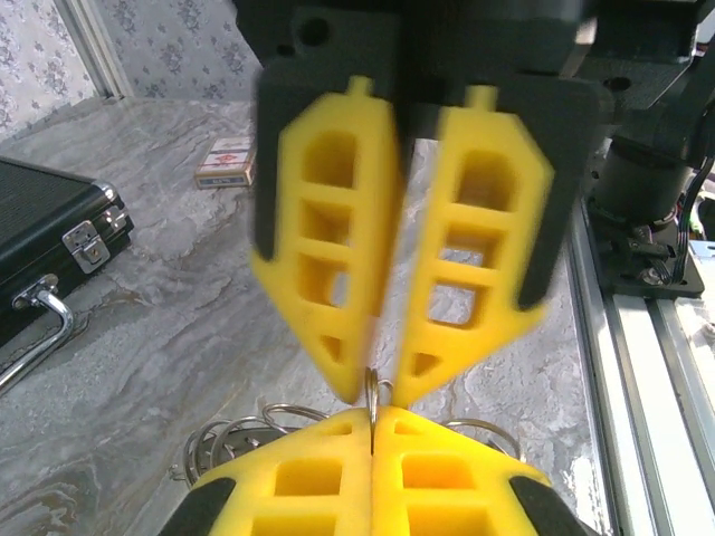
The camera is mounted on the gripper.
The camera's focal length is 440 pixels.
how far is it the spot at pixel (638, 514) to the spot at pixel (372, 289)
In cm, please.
22.5 centimeters.
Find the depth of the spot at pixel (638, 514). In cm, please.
22.0 centimeters.
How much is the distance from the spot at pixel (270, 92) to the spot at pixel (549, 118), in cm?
5.0 centimeters.
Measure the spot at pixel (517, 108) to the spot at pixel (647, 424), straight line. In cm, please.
25.7 centimeters.
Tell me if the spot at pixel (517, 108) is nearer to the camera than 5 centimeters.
Nope.
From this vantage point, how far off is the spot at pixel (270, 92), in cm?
8.2 centimeters.
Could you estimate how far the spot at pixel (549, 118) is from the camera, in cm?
7.4 centimeters.
